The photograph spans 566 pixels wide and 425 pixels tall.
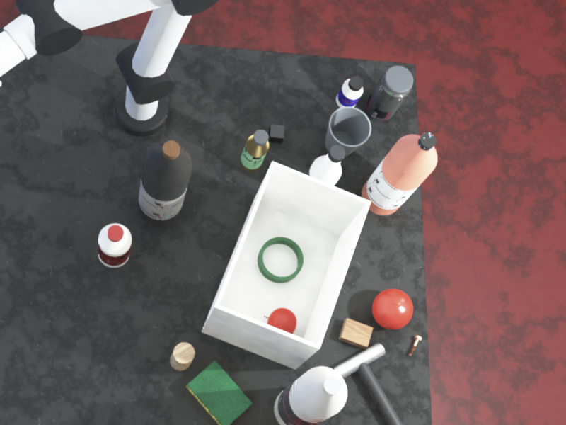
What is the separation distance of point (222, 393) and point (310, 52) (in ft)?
4.767

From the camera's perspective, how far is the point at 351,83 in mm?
2081

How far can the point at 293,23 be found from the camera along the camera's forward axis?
308.6 cm

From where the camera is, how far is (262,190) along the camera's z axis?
72.07 inches

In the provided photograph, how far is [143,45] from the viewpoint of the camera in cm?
178.3

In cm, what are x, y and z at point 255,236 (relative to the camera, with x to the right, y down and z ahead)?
(-5.6, 5.0, 202.9)

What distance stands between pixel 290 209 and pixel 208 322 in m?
0.307

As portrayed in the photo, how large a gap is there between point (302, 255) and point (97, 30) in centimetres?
127.9

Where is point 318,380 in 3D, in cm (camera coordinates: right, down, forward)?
(5.9, 28.4, 168.1)

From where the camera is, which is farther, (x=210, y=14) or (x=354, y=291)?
(x=210, y=14)

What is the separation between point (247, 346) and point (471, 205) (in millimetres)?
1285

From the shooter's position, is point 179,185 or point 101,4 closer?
point 101,4

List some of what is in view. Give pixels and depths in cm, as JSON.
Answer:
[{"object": "bottle", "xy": [350, 92], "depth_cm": 209.5}]

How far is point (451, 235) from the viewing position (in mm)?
2957

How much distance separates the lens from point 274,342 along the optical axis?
182.4 centimetres

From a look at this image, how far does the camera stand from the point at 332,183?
1.953 metres

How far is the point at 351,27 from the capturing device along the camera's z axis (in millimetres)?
3119

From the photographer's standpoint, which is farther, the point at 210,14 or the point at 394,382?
the point at 210,14
